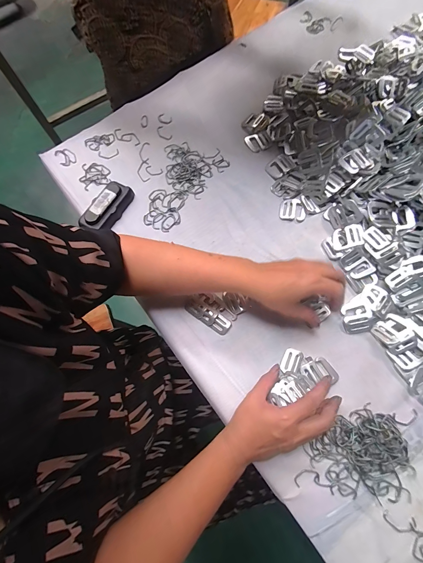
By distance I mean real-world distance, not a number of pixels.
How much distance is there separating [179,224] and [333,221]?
0.850 ft

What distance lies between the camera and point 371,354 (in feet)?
1.314

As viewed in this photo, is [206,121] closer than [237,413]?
No

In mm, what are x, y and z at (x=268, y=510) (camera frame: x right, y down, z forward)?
(205, 825, 1017)

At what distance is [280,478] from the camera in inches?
14.15

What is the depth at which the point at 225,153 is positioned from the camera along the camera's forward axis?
532 mm

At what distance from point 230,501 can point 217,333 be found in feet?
1.494

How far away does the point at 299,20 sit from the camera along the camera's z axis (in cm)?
65.9

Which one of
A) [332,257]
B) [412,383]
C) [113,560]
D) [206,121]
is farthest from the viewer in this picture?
[206,121]

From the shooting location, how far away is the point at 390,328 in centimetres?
40.4

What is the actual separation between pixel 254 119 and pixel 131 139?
0.245 metres

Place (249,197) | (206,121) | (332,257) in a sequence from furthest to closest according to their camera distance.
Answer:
(206,121)
(249,197)
(332,257)

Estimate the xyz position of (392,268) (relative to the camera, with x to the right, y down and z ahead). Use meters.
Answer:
(0.270, -0.020, 0.421)

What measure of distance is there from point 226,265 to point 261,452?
0.229 m

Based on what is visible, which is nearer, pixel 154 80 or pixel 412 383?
pixel 412 383

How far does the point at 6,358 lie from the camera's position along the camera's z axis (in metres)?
0.177

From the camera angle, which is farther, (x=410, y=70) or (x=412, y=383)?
(x=410, y=70)

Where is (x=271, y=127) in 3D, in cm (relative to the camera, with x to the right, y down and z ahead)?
(11.7, -30.1, 54.9)

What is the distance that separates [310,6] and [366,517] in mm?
994

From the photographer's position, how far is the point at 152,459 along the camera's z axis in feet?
1.457

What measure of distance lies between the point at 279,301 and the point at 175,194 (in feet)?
0.919

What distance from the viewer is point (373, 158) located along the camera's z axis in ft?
1.531

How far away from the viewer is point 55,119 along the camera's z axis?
1.213 m
